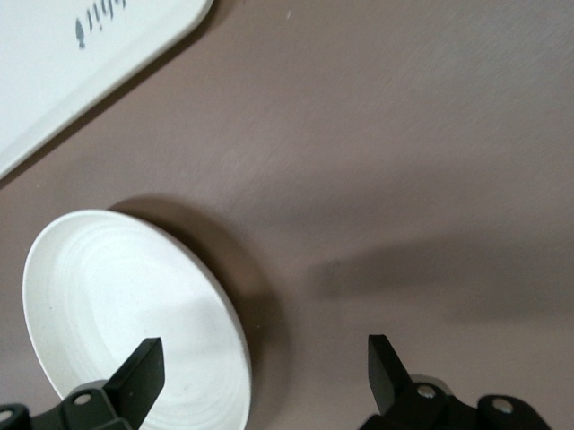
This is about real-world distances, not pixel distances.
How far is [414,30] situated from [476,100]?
0.137 feet

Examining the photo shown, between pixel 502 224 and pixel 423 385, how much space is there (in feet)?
0.303

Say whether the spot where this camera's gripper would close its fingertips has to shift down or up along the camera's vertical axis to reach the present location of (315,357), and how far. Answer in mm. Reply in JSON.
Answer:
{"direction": "down", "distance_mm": 28}

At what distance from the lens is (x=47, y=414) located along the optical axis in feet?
0.343

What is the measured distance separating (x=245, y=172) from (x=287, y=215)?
3.5 centimetres

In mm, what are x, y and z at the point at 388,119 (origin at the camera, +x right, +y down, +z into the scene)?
(48, -47, 167)

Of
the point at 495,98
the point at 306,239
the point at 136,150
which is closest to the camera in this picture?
the point at 495,98

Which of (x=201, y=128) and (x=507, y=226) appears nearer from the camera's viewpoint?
(x=507, y=226)

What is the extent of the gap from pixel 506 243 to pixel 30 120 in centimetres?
31.0

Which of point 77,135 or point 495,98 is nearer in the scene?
point 495,98

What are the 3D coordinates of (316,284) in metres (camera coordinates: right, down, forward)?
(0.016, 0.040, 0.202)

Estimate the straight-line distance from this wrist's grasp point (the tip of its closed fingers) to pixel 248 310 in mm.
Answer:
62

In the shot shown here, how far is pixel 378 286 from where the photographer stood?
0.188 metres

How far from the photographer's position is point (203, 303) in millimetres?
228

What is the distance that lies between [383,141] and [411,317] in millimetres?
94

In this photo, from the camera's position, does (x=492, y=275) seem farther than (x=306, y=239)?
No

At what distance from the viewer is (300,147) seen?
0.186 meters

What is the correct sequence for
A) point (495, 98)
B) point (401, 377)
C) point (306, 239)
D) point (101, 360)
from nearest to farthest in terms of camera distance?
point (401, 377)
point (495, 98)
point (306, 239)
point (101, 360)

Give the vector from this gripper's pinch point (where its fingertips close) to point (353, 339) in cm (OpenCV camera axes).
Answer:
(4.8, 1.2, 3.8)

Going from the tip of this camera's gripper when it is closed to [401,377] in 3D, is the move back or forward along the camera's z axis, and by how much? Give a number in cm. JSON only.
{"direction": "back", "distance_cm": 4.9}

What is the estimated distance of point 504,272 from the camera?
0.164 m

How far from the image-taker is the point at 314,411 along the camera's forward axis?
226 mm

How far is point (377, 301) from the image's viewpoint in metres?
0.191

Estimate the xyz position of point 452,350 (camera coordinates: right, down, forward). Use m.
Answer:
(0.086, 0.071, 0.182)

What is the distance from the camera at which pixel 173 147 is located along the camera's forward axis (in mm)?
215

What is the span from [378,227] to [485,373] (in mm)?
94

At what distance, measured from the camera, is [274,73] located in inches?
7.12
